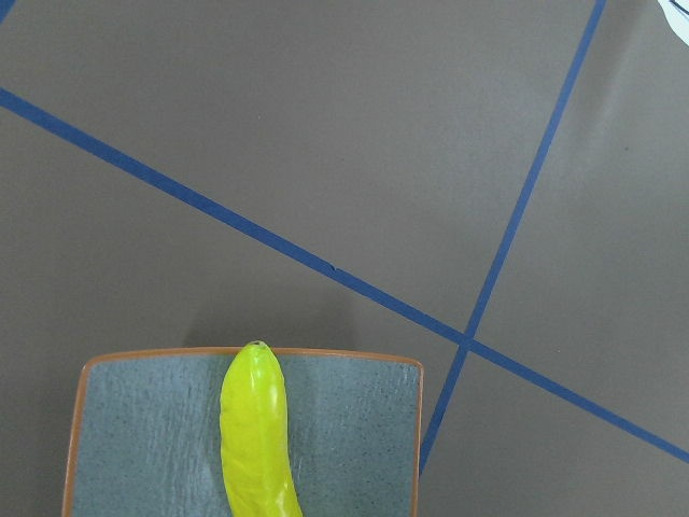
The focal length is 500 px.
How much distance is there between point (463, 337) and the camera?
16.81 inches

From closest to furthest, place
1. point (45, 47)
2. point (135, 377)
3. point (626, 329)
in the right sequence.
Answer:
point (135, 377)
point (45, 47)
point (626, 329)

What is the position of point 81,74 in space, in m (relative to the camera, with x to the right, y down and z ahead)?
(-0.173, -0.122, 0.327)

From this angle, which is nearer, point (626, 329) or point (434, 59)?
point (434, 59)

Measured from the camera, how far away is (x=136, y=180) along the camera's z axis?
1.109 ft

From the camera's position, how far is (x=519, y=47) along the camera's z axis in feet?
1.491

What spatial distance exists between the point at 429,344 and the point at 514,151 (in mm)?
190

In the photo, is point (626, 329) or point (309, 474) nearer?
point (309, 474)

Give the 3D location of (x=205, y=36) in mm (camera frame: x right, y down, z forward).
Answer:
(-99, -160, 356)

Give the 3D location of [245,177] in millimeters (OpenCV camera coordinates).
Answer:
(-72, -61, 364)

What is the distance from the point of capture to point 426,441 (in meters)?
0.412

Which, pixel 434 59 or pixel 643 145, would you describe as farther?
pixel 643 145

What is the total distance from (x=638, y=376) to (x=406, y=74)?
0.373m

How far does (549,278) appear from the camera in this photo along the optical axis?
1.513ft

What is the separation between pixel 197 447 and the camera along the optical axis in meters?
0.299

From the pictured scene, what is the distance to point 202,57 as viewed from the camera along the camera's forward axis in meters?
0.355

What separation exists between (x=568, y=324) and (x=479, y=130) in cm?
19.9

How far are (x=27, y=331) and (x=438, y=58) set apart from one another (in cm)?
37.0

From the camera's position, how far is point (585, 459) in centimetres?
47.1

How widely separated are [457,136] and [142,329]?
0.962 ft

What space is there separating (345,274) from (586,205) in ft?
0.838

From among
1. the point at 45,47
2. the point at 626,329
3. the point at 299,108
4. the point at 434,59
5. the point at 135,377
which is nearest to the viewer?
the point at 135,377

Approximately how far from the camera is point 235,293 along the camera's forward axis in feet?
1.179
